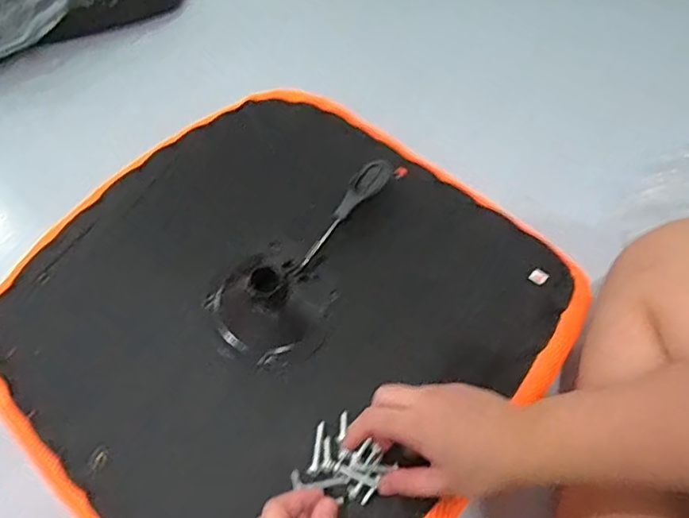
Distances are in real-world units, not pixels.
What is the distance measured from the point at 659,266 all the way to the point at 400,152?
0.294 meters

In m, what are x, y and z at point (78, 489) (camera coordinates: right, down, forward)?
(-0.213, 0.184, 0.436)

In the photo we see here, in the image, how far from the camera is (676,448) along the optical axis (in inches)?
11.92

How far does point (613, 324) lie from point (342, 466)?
0.230 metres

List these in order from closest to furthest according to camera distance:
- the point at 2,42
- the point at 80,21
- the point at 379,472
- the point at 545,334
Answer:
the point at 379,472 → the point at 545,334 → the point at 2,42 → the point at 80,21

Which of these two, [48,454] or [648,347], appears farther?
[48,454]

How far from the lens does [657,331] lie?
377 mm

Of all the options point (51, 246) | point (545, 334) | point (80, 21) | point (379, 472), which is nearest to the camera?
point (379, 472)

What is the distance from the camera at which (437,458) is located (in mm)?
361

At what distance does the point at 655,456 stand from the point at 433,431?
0.421 feet

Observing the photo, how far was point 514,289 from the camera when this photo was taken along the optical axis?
50.7cm

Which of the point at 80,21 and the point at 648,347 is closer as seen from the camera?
the point at 648,347

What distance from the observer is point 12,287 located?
0.525m

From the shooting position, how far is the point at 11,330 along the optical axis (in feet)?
1.688

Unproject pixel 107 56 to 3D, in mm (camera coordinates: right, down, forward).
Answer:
(-367, -314, 846)

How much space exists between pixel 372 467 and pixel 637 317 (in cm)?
22.4

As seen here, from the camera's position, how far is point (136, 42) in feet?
2.792

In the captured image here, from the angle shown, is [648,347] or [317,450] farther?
[317,450]

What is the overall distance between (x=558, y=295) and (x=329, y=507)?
274 millimetres

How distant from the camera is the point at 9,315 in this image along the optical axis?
517 millimetres

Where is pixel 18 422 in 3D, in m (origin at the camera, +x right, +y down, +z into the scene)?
(-0.276, 0.138, 0.462)

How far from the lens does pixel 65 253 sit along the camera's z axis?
21.78 inches

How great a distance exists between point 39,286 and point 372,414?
1.187 ft
